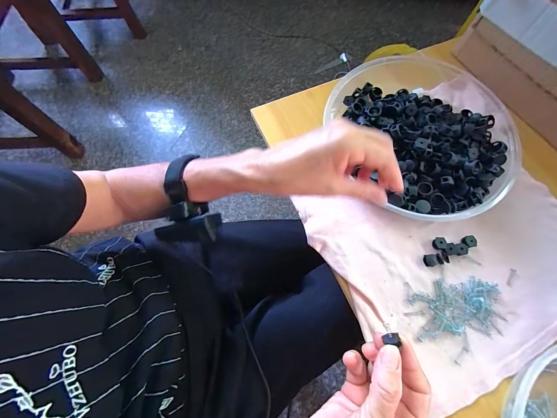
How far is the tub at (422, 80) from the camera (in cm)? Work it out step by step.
Opposite edges: (370, 60), (481, 214)
Physical span ≈ 24.8 cm
Apparent span = √((481 - 370)² + (214 - 60)²) = 190 px
Focal length ≈ 250 px
Depth = focal length × physical span / apparent span = 250 × 24.8 / 190 = 32.6 cm
